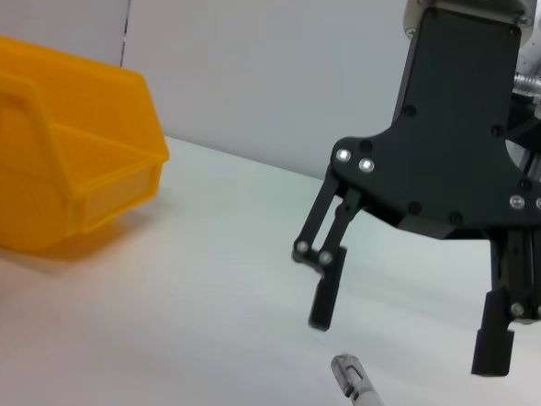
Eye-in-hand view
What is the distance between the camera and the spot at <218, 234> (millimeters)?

493 millimeters

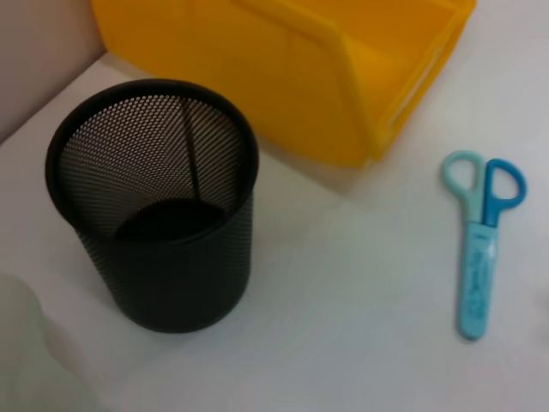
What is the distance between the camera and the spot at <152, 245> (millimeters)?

187 millimeters

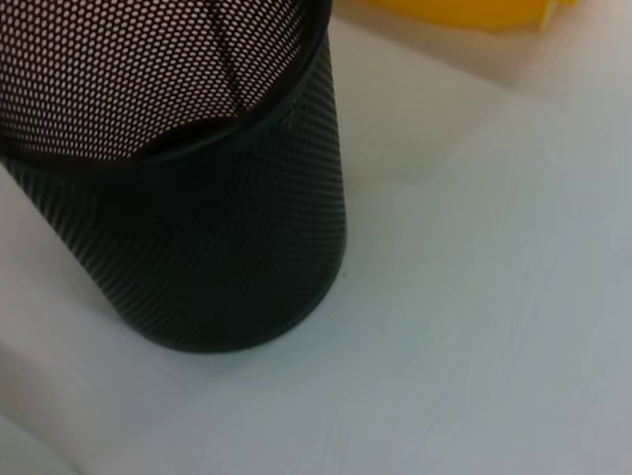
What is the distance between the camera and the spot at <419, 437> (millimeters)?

223 millimeters

